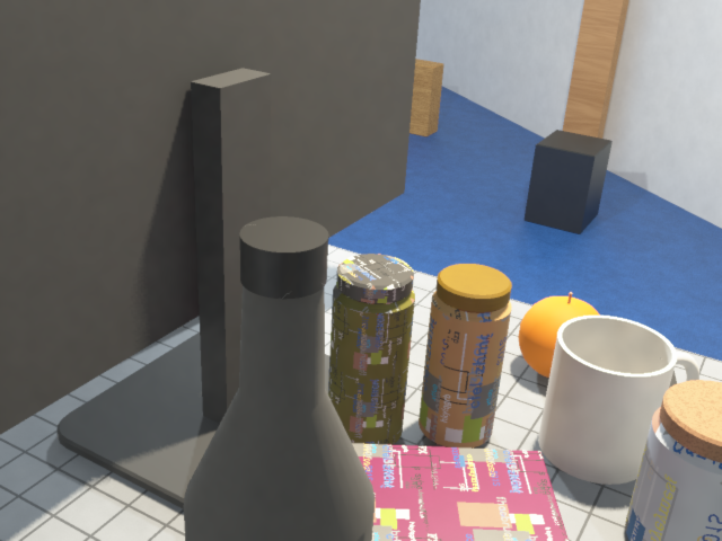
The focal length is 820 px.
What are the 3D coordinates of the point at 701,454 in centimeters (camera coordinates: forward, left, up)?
(50.2, -20.8, -11.3)

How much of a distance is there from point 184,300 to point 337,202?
0.689 ft

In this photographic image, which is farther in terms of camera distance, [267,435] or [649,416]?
[649,416]

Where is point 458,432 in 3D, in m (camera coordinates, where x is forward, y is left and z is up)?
(0.640, -0.076, -0.126)

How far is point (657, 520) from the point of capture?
53.6 cm

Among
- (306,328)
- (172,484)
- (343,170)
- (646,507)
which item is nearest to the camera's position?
(306,328)

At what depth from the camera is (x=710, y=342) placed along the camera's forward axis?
2371 mm

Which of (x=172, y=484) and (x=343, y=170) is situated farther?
(x=343, y=170)

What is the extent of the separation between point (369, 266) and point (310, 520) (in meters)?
0.323

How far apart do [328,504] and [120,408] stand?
0.406 meters

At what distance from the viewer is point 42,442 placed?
63.5cm

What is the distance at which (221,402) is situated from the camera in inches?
25.27

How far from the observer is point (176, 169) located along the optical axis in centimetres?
55.4

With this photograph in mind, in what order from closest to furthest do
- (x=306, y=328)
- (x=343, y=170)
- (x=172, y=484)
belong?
(x=306, y=328) < (x=172, y=484) < (x=343, y=170)

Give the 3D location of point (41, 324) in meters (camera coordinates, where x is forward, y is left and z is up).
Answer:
(0.487, 0.190, -0.032)

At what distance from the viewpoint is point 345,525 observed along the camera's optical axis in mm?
305

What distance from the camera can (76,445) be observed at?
62.0cm

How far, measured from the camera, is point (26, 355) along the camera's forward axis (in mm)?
484

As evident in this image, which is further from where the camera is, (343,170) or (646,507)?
(343,170)

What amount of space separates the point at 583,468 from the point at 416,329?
0.802 feet

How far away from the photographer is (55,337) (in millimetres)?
501

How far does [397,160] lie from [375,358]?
11.95 inches

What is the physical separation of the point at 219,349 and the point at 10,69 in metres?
0.268
